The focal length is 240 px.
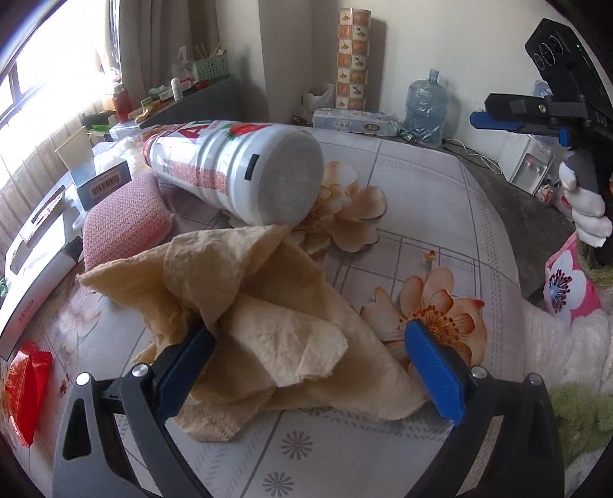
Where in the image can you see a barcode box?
[104,180]

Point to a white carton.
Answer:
(35, 276)

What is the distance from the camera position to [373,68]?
3.713 feet

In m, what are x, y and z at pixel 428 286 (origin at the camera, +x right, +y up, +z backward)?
(0.074, -0.017, -0.128)

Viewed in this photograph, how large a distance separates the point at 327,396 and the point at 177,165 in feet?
0.56

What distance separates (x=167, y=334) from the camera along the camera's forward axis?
0.270ft

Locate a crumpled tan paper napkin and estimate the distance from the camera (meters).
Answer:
(268, 318), 0.090 meters

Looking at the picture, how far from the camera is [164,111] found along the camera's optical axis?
0.65m

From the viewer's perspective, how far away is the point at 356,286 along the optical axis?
0.13m

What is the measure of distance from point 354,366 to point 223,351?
59 mm

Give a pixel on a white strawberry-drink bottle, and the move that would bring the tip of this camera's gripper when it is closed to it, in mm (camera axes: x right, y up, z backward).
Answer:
(238,169), offset (-34, 79, 22)

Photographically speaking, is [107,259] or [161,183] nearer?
[107,259]

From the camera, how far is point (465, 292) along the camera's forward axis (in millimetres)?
124

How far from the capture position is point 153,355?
0.324 feet

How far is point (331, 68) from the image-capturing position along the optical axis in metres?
1.22

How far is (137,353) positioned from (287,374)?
0.10m

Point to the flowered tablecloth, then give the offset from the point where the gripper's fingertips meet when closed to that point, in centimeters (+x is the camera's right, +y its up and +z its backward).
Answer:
(422, 192), offset (9.8, 9.0, -4.6)

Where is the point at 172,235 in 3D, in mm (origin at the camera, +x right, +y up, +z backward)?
(-103, 17, -159)

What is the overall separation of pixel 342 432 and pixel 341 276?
8.6 cm

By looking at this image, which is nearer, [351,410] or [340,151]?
[351,410]

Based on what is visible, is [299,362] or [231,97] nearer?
[299,362]

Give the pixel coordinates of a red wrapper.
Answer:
(23,387)

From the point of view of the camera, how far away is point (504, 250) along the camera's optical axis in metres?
0.15
